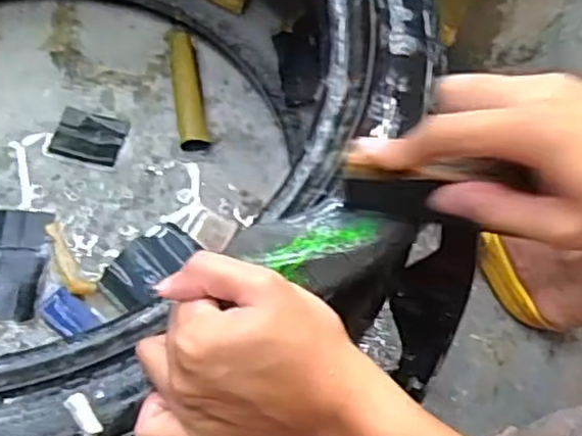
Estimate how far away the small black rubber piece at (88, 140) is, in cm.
70.8
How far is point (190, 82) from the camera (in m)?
0.71
